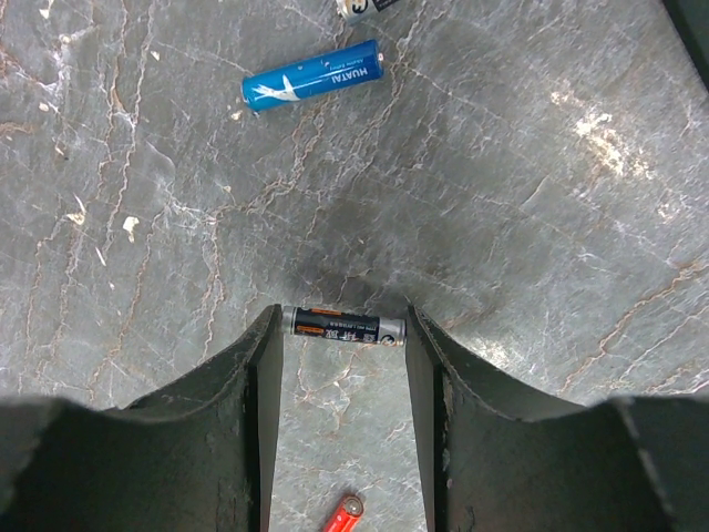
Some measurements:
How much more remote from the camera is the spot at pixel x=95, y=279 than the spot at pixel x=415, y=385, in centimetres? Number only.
5.5
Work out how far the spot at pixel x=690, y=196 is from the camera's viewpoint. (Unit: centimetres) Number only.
11.9
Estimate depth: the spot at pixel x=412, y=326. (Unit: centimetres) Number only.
13.3
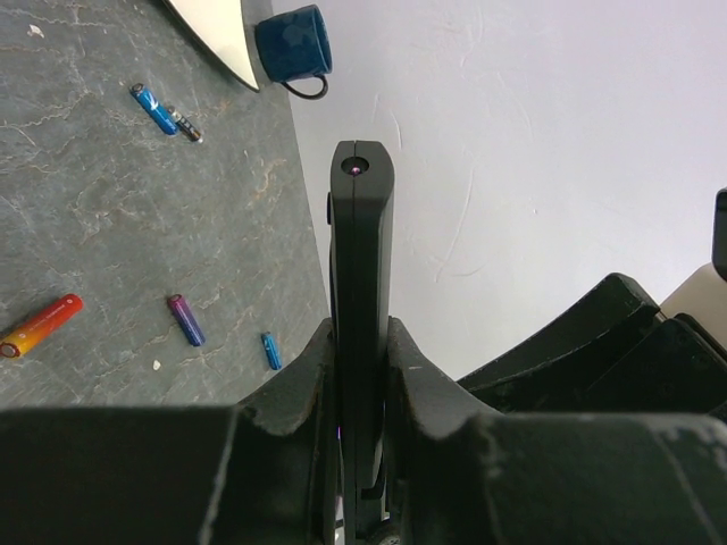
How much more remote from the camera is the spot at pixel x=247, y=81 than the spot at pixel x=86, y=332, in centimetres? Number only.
23.7
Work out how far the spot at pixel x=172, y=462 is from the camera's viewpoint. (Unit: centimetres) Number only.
3.1
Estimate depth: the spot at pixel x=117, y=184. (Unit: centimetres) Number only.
28.2
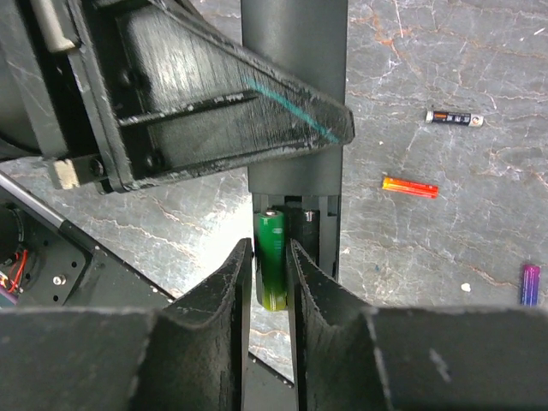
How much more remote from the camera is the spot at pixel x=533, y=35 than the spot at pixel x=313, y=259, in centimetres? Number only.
12.0
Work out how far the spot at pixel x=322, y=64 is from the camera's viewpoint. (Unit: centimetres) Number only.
11.7
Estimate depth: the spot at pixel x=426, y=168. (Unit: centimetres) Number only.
27.6
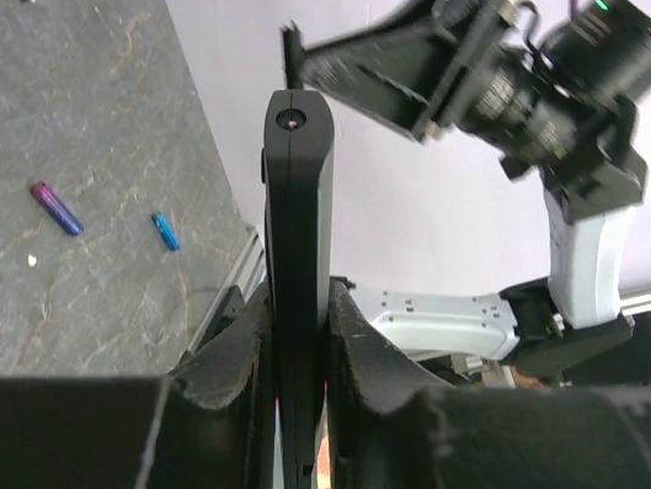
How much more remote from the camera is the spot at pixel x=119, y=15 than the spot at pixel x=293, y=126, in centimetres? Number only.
40.7
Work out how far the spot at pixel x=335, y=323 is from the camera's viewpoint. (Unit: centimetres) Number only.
10.9
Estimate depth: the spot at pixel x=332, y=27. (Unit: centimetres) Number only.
70.3
